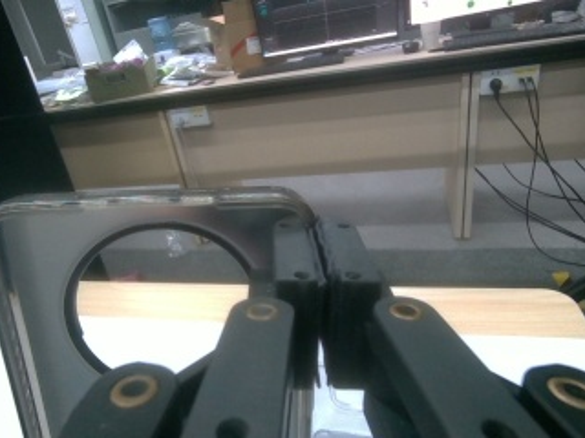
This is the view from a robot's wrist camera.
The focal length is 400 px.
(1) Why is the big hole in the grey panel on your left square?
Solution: It isn't square; it's round.
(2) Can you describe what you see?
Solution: Your dark gripper fingers are closed at the edge of a grey panel with a large round hole, above a light wood and white surface, with a cluttered desk and monitors behind.
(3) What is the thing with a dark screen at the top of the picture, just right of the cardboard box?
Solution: A computer monitor.
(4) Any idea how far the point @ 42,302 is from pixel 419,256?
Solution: ~1.62 metres
